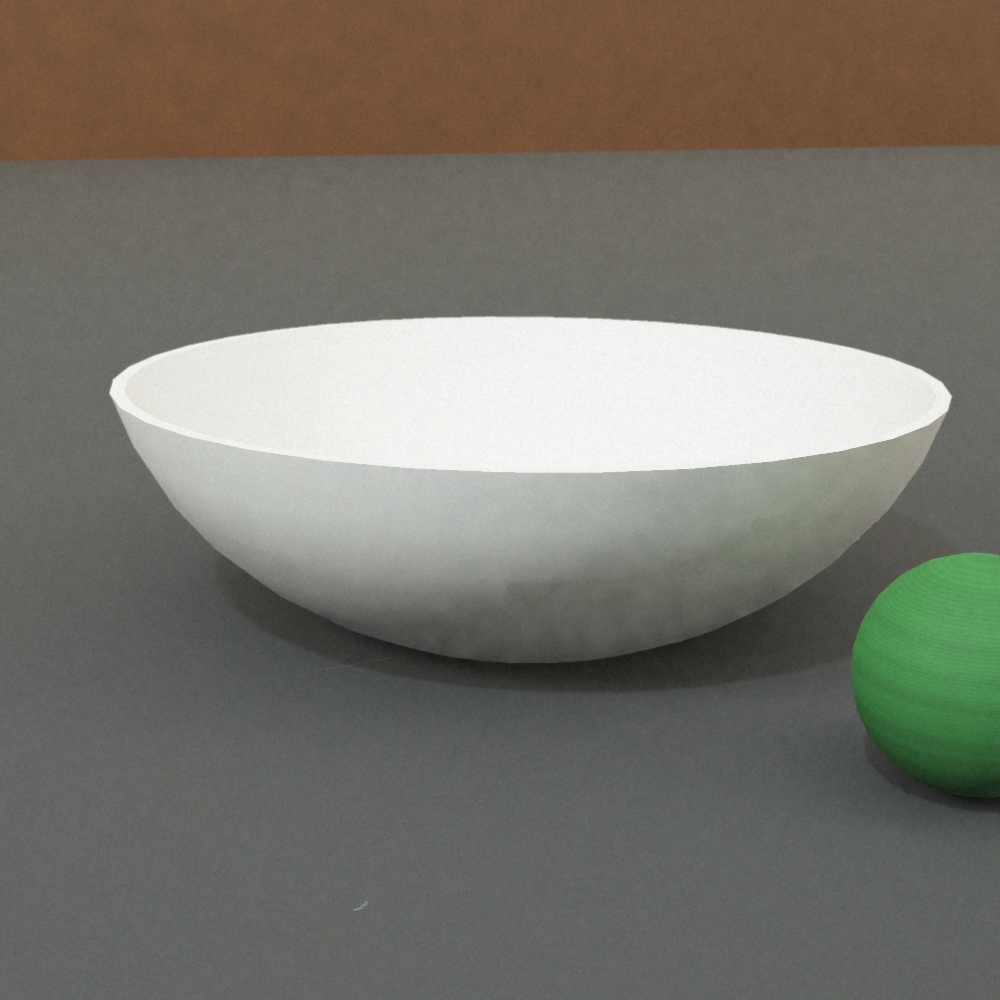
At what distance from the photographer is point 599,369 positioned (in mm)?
423

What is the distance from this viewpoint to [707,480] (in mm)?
259

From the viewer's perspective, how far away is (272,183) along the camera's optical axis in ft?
6.584

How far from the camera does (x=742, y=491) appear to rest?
0.263 metres

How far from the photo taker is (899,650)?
244mm

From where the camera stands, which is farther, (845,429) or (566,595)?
(845,429)

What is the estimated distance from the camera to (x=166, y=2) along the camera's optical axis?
8.835 feet

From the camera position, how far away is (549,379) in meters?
0.424

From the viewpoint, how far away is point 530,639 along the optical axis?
0.947 ft

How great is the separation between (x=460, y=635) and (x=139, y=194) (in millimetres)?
1583

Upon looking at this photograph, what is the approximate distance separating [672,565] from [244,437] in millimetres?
147

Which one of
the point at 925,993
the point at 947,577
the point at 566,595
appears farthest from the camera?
the point at 566,595

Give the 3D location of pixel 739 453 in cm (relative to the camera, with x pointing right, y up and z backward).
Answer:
(6.2, 1.2, -39.4)

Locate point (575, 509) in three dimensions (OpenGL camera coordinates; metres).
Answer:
(0.013, -0.002, -0.257)

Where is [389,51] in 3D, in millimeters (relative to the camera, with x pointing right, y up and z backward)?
(-216, 877, -2950)

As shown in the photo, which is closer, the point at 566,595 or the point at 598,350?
the point at 566,595

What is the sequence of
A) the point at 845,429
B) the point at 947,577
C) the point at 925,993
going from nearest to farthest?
1. the point at 925,993
2. the point at 947,577
3. the point at 845,429

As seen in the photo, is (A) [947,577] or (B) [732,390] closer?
(A) [947,577]

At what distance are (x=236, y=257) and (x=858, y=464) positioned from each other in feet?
2.869

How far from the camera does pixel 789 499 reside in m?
0.270

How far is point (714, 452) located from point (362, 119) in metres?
2.675

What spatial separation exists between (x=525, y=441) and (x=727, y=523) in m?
0.156

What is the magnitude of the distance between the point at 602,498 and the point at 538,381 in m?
0.171
